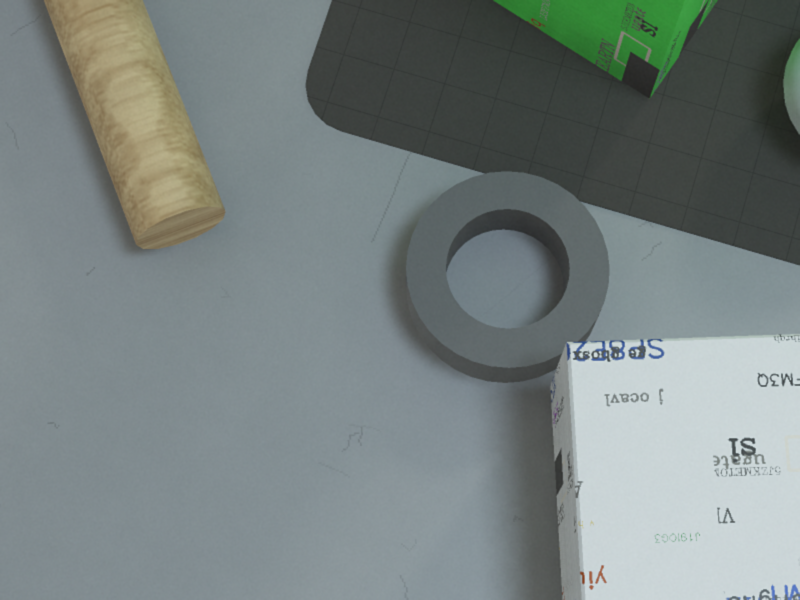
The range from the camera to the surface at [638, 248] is 19.6 in.
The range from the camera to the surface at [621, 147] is 19.9 in.
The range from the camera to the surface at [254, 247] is 19.6 in.
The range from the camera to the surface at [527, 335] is 18.6 in.
